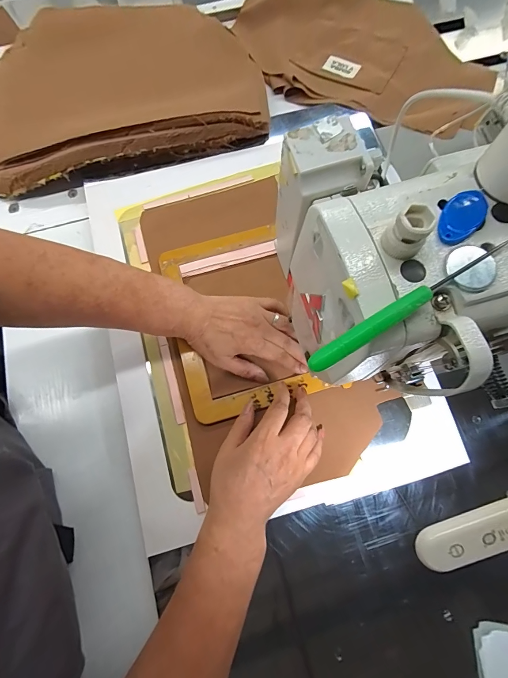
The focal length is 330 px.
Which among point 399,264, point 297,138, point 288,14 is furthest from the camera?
point 288,14

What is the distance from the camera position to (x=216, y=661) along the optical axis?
26.2 cm

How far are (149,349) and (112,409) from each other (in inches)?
3.62

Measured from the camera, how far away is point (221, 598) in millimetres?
276

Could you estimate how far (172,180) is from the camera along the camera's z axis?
0.502m

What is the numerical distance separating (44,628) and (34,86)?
2.560 feet

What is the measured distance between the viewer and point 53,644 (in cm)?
21.4

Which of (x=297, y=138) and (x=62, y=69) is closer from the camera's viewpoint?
(x=297, y=138)

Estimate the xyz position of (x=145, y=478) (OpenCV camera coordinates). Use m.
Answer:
(-0.131, 0.169, 0.393)

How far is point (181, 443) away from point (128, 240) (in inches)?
11.30

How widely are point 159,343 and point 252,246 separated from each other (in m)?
0.183

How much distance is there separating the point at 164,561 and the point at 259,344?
1.095 ft

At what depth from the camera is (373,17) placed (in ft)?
1.963

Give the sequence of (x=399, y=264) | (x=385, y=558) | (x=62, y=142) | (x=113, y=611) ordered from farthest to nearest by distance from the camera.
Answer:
(x=62, y=142) > (x=113, y=611) > (x=385, y=558) > (x=399, y=264)

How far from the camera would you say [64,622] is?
0.227m

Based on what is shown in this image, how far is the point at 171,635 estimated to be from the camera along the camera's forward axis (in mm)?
272

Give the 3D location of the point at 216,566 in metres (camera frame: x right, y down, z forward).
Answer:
(-0.033, 0.199, 0.285)

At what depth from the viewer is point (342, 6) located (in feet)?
1.941

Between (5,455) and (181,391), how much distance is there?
0.189 metres

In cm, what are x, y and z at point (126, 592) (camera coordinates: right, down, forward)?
(-16.1, 32.0, 41.0)

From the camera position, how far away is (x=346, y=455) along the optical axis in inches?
14.84

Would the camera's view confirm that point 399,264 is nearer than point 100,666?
Yes

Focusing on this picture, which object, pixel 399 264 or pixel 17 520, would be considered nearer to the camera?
pixel 399 264
